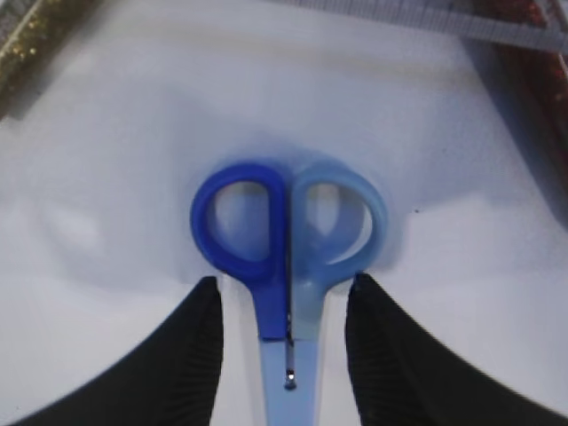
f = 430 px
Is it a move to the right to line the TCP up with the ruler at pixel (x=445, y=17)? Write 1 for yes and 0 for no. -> 1
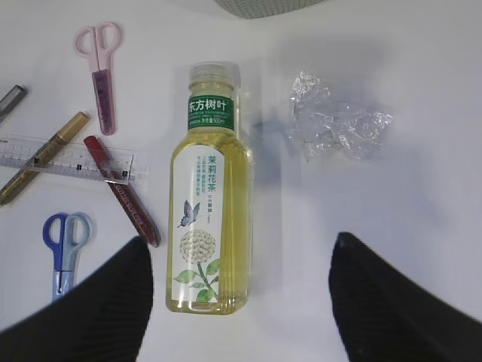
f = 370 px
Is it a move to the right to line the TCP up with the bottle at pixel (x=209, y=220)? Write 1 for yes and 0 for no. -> 0
